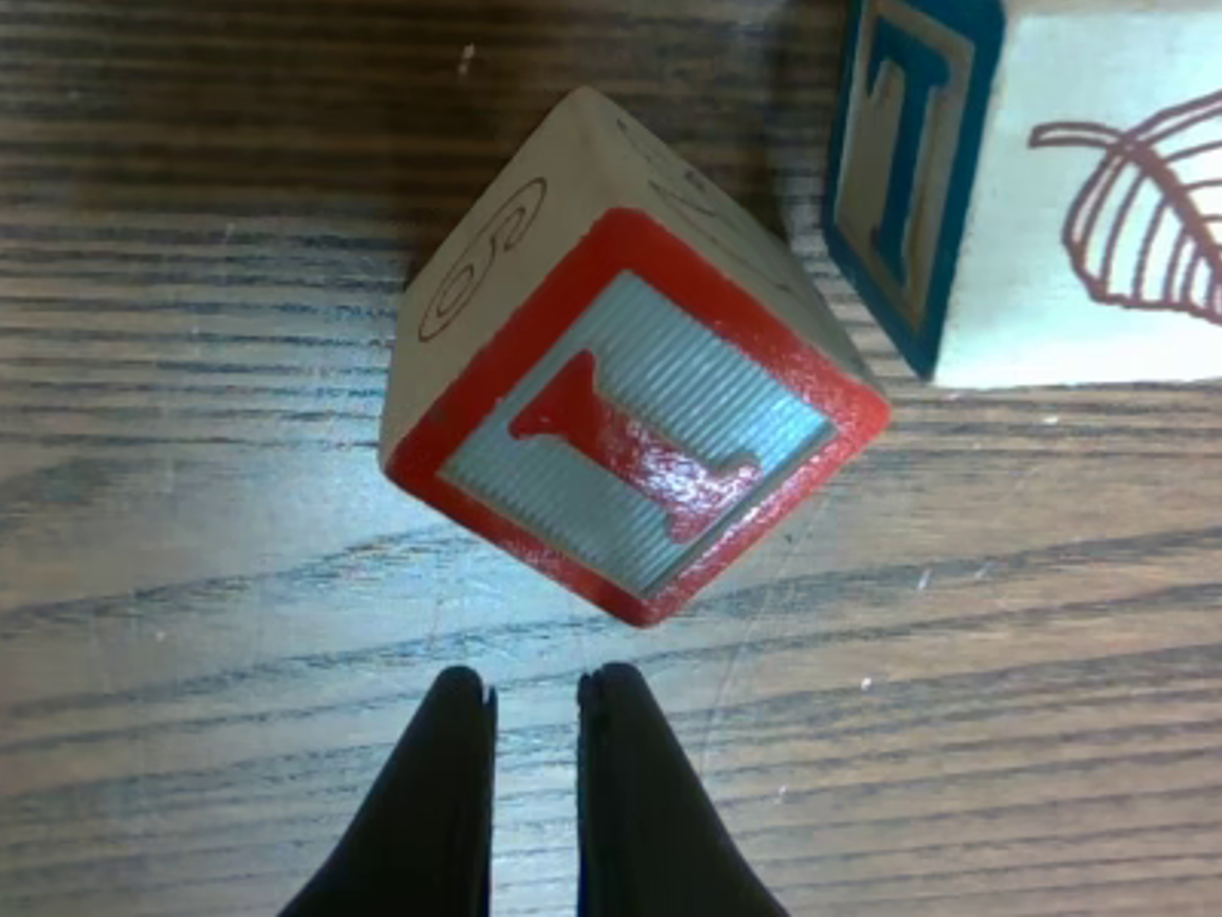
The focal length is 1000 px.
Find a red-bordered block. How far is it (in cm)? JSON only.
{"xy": [719, 493], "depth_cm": 7.8}
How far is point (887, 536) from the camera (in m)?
0.122
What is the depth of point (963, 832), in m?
0.152
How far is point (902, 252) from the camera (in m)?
0.079
